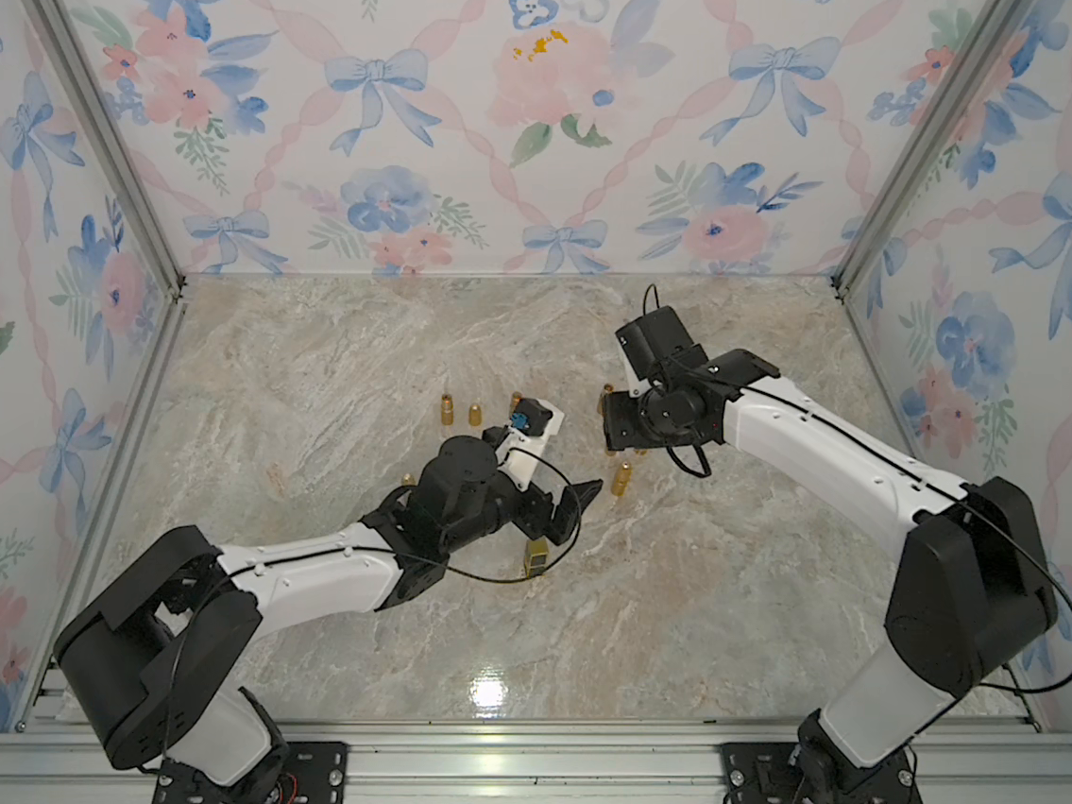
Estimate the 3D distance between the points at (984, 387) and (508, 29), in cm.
79.3
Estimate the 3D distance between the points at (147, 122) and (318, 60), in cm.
27.9
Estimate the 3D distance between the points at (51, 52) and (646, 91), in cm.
79.7
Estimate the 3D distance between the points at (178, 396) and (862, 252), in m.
1.15
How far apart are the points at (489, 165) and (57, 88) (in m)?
0.60
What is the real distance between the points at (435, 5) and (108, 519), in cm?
81.8
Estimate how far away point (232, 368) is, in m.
1.11
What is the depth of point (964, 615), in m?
0.46
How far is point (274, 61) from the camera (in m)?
0.96
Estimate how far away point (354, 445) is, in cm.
102.5
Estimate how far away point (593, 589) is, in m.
0.90
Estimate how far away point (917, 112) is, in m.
1.02
